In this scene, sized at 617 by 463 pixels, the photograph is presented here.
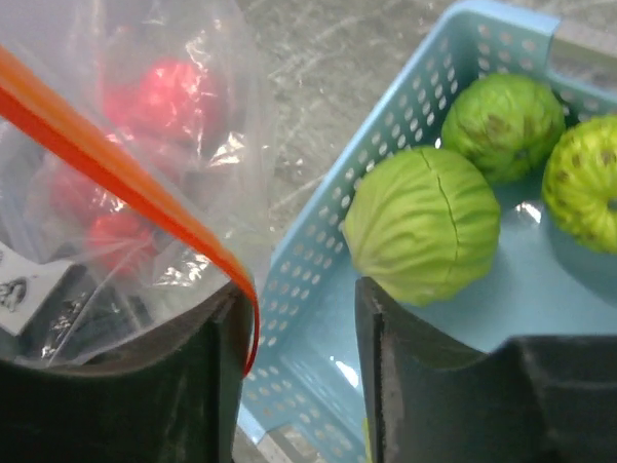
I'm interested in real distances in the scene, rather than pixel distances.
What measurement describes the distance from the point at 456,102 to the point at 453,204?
0.278ft

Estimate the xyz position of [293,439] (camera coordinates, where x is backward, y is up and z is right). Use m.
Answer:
(-0.241, -0.125, -0.009)

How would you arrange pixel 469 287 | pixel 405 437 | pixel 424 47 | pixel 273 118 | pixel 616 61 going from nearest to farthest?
1. pixel 405 437
2. pixel 616 61
3. pixel 424 47
4. pixel 469 287
5. pixel 273 118

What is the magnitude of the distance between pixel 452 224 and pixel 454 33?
13.3 centimetres

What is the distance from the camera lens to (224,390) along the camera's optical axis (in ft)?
0.349

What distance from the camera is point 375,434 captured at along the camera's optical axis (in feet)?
0.349

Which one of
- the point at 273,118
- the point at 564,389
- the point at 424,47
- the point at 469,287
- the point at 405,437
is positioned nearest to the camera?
the point at 564,389

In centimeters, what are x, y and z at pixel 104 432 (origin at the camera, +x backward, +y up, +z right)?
(-5.4, -2.7, -2.8)

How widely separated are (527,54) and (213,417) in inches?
10.30

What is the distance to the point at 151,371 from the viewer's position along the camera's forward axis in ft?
0.207

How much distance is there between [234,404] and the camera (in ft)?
0.398

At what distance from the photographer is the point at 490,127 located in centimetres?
23.4

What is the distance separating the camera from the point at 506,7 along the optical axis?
0.765 feet

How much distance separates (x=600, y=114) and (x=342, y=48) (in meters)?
0.227

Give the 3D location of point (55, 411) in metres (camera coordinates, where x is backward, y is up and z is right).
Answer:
(-0.045, -0.020, -0.028)

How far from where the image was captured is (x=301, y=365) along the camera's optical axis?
0.318 meters

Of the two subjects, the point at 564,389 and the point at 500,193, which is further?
the point at 500,193

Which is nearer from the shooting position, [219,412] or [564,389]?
[564,389]

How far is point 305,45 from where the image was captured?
1.303ft

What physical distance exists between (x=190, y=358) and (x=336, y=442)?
22.0 cm

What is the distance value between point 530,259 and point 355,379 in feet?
0.490

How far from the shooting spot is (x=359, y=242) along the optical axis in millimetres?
247

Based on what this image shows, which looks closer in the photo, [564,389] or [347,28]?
[564,389]
